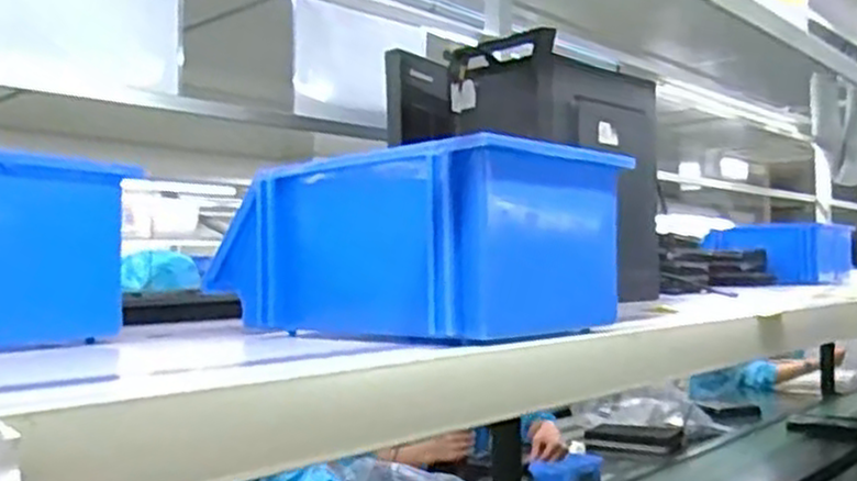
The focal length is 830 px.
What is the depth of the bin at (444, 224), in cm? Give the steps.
Endpoints: (201, 281), (617, 299)
Physical span: about 36.5 cm
Apparent span = sqrt((617 - 201)^2 + (299 - 281)^2) = 416 px
Distance from the camera = focal length * physical span / apparent span = 830 * 36.5 / 416 = 72.8 cm
